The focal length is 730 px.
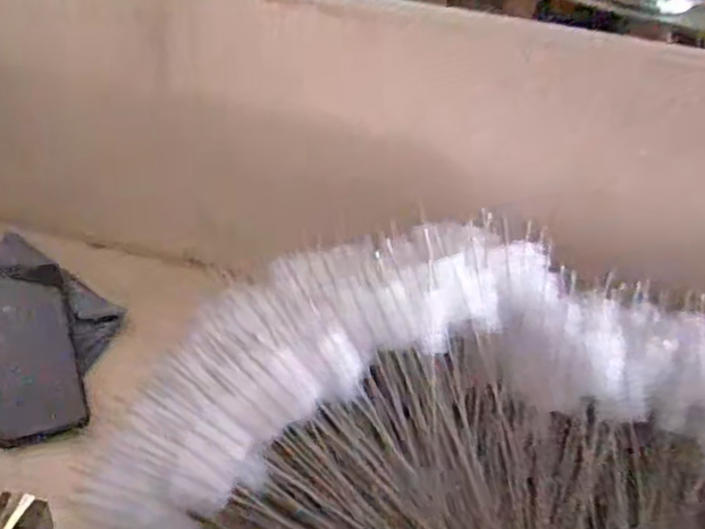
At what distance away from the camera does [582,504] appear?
53.0cm

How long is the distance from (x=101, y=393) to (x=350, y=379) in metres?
0.22

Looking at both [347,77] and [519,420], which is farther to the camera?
[347,77]

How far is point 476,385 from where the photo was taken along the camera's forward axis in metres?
0.51

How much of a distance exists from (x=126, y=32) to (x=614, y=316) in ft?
1.34

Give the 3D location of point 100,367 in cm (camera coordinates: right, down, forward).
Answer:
(-20.7, 8.4, 57.3)

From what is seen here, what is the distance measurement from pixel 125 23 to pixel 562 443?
1.452 ft

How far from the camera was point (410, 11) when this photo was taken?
2.055ft

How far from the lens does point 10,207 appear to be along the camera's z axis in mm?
695

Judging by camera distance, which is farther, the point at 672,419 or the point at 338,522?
the point at 672,419

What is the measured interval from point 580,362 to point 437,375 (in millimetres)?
101

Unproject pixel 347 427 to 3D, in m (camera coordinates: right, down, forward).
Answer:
(-0.004, 0.107, 0.481)

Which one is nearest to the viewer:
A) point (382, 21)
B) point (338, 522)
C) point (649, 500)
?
point (338, 522)

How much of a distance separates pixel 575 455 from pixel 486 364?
0.09m

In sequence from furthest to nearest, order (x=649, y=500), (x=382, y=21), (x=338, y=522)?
(x=382, y=21) → (x=649, y=500) → (x=338, y=522)

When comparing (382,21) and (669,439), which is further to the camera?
(382,21)

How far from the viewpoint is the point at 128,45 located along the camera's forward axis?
0.57 metres

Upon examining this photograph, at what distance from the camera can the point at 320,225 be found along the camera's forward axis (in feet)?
2.24

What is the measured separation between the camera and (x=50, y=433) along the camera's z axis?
527 millimetres

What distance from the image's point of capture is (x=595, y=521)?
1.745 feet

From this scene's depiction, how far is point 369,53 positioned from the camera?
2.086 ft

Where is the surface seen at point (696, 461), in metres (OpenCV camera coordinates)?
(0.230, 0.137, 0.548)

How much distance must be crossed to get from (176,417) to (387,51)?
352 millimetres
